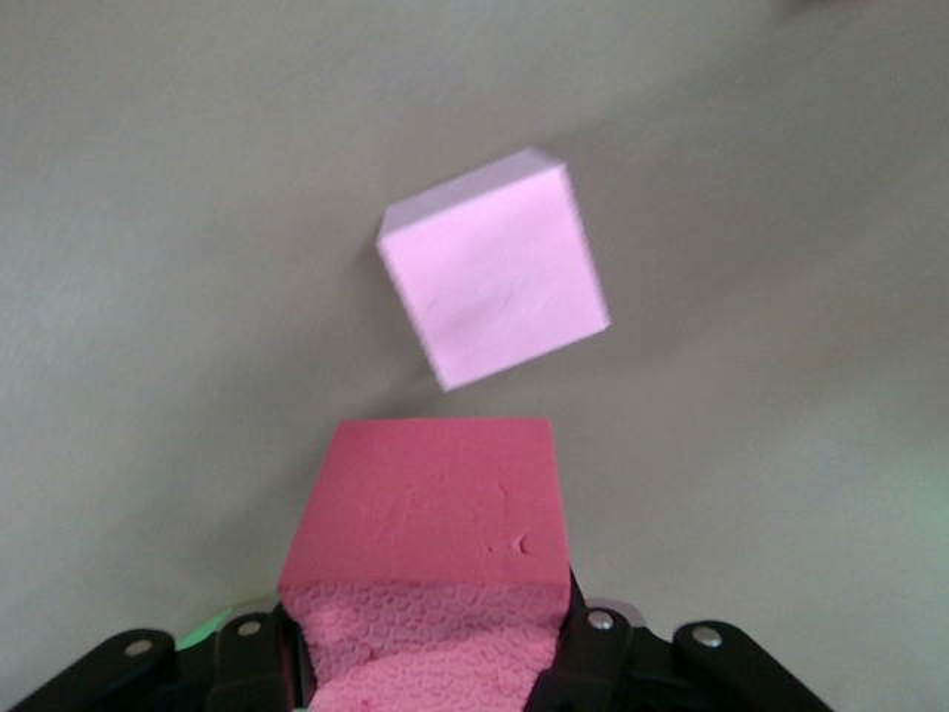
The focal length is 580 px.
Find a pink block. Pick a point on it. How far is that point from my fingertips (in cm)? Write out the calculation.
Where the fingertips would meet: pixel (440, 567), depth ~ 16.4 cm
Pink block: pixel (485, 255), depth ~ 18.9 cm
Forward = object depth - fingertip depth = 18.9 - 16.4 = 2.5 cm
Right of the fingertips ~ 1.3 cm
Down from the fingertips ~ -9.3 cm
Total distance = sqrt(forward**2 + right**2 + down**2) = sqrt(2.5**2 + 1.3**2 + (-9.3)**2) = 9.7 cm
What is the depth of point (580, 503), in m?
0.307
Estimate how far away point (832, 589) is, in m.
0.357
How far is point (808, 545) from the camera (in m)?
0.339
